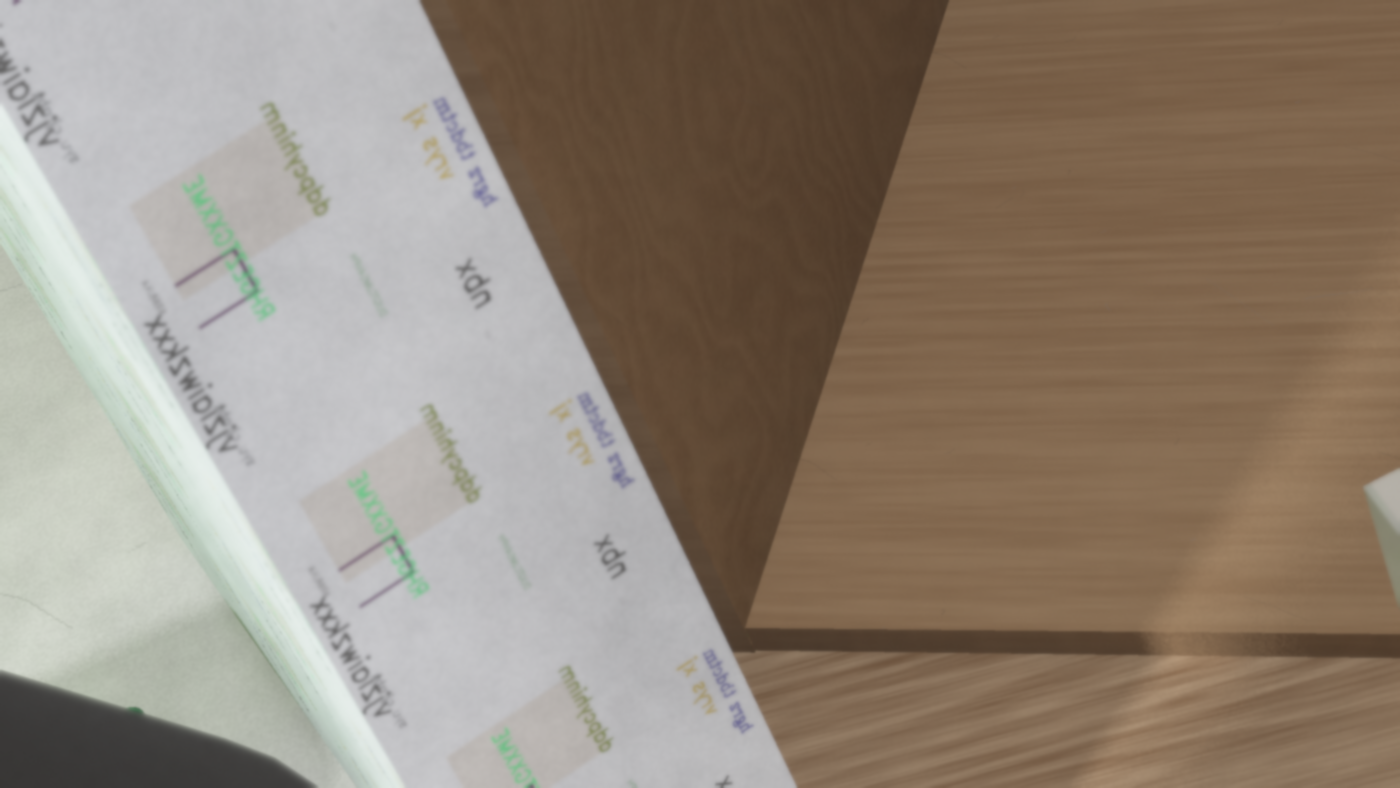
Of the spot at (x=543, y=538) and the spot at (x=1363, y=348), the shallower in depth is the spot at (x=543, y=538).
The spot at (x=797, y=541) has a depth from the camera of 0.752 m.
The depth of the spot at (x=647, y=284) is 0.703 m.
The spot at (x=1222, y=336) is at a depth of 0.754 m.
